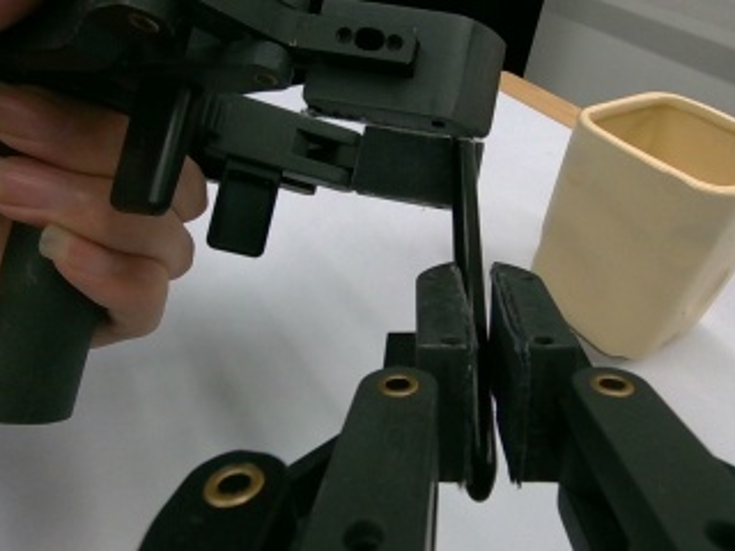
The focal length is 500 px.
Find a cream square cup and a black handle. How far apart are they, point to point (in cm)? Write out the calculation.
Cream square cup: pixel (676, 177), depth ≈ 19.2 cm
Black handle: pixel (21, 389), depth ≈ 13.7 cm
Difference across the image ≈ 21.9 cm
Depth difference = 19.2 - 13.7 = 5.5 cm
Total distance = √(difference across the image² + depth difference²) = √(21.9² + 5.5²) = 22.6 cm
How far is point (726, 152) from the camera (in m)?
0.246
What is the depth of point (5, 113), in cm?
12.0
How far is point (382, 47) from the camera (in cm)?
8.2
